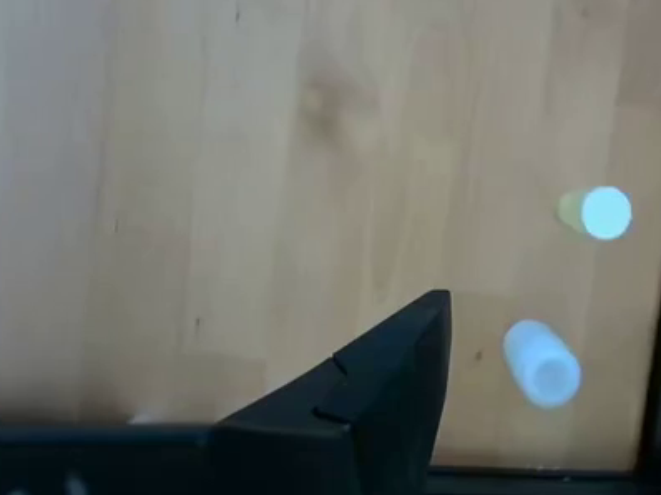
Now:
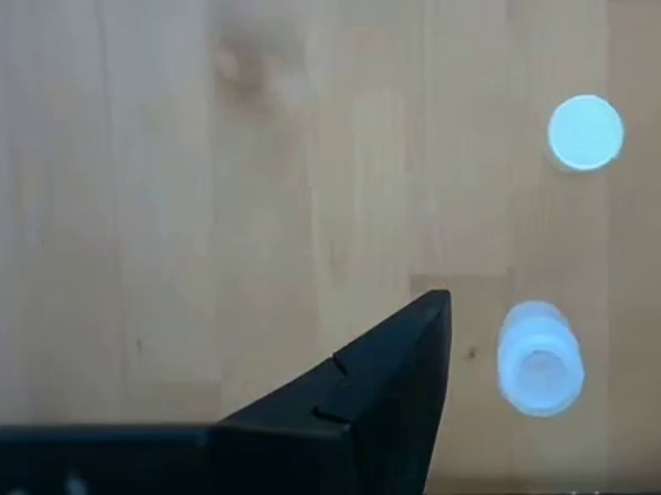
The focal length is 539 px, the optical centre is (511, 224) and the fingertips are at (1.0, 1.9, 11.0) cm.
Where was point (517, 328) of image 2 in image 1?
[530, 343]
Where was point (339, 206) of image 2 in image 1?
[389, 231]
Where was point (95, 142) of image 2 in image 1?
[183, 149]
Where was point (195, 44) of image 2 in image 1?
[287, 80]
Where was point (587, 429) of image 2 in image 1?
[556, 418]
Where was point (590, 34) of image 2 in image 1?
[599, 127]
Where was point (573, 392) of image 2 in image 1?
[571, 393]
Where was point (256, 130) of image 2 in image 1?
[328, 159]
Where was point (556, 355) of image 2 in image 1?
[564, 365]
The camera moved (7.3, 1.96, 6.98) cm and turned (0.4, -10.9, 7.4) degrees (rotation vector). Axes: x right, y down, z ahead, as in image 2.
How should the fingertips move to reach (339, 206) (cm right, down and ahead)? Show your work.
Same point in image 1: (389, 231)
Lens distortion: small
Corrected for the turn = (389, 231) rotated by (-0.4, 10.9, -7.4) degrees = (495, 243)
Shift in x = 495 - 339 = 156 px
Pixels from centre = 495 - 511 = -16 px
Depth = (focal length * move right - pixels from centre * move ahead) / shift = (539 * 7.3 - (-16) * 6.98) / 156 = (3934.7 - (-111.68)) / 156 = 4046.38 / 156 = 25.9 cm
Right of the camera = (x - centre x) * depth / focal length = (339 - 511) * 25.9 / 539 = -8.3 cm
Down from the camera = (y - centre y) * depth / focal length = (206 - 224) * 25.9 / 539 = -0.9 cm
From the fingertips = (right, down, depth) - fingertips = (-8.3, -0.9, 25.9) - (1.0, 1.9, 11.0) = (-9.3, -2.8, 14.9) cm
Between the fingers? no
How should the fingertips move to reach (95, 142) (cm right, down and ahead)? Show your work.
Same point in image 1: (183, 149)
Lens distortion: small
Corrected for the turn = (183, 149) rotated by (-0.4, 10.9, -7.4) degrees = (304, 192)
Shift in x = 304 - 95 = 209 px
Pixels from centre = 304 - 511 = -207 px
Depth = (focal length * move right - pixels from centre * move ahead) / shift = (539 * 7.3 - (-207) * 6.98) / 209 = (3934.7 - (-1444.86)) / 209 = 5379.56 / 209 = 25.7 cm
Right of the camera ≈ -20.1 cm
Down from the camera ≈ -4.0 cm
From the fingertips = (right, down, depth) - fingertips = (-20.1, -4.0, 25.7) - (1.0, 1.9, 11.0) = (-21.1, -5.9, 14.7) cm
Between the fingers? no
